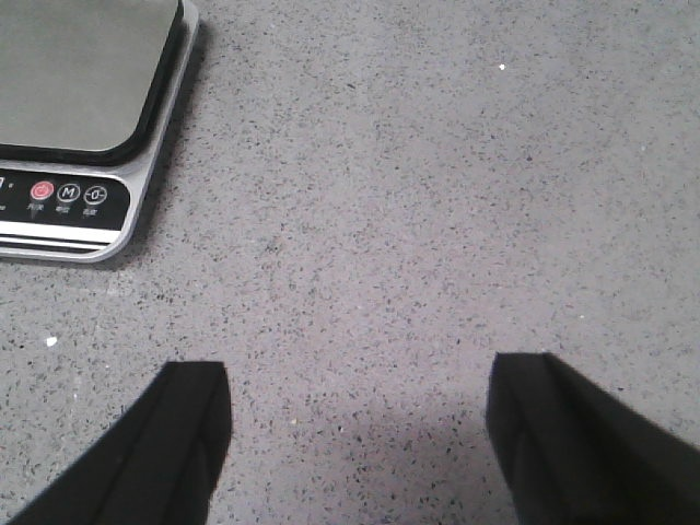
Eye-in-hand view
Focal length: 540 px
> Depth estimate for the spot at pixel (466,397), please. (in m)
Close to 0.265 metres.
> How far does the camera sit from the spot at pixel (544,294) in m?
About 0.293 metres.
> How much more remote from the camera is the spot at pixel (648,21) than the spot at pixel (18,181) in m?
Close to 0.112 metres.
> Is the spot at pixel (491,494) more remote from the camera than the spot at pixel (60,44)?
No.
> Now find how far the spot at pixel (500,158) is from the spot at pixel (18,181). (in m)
Close to 0.279 metres.
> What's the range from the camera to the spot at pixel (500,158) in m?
It's 0.340 metres away.
